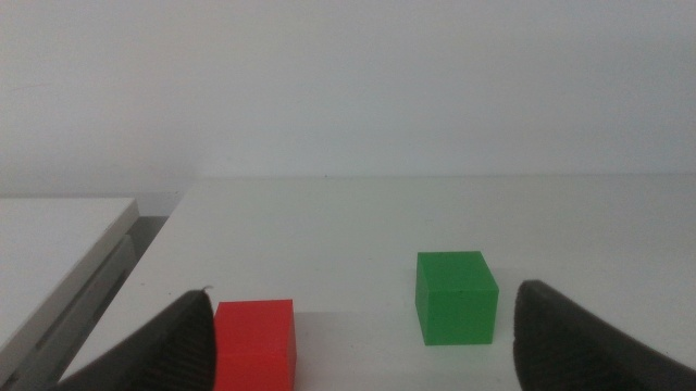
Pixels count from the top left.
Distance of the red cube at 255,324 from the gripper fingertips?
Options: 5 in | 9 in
9 in
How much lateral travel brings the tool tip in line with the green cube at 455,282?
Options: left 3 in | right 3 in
right 3 in
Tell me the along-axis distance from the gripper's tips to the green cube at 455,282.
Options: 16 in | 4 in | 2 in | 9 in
9 in
